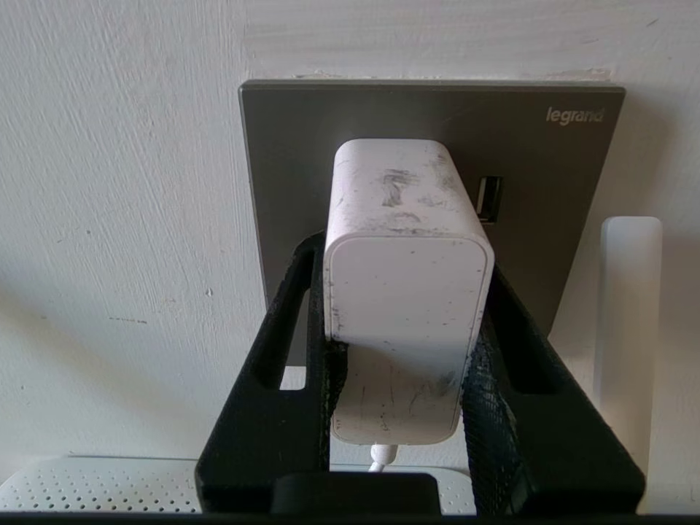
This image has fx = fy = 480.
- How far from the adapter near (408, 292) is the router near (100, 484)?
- About 183 millimetres apart.
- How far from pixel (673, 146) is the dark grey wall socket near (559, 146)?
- About 34 millimetres apart.
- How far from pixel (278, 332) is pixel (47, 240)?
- About 101 millimetres apart.
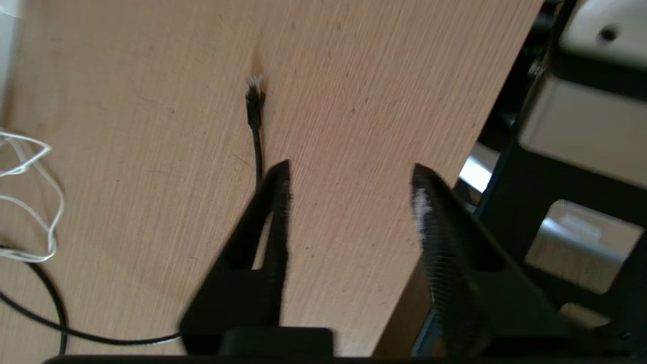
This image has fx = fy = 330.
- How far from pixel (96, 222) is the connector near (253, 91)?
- About 239 millimetres apart.
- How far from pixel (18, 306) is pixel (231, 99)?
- About 374 millimetres apart.
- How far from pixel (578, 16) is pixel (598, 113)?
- About 71 millimetres apart.
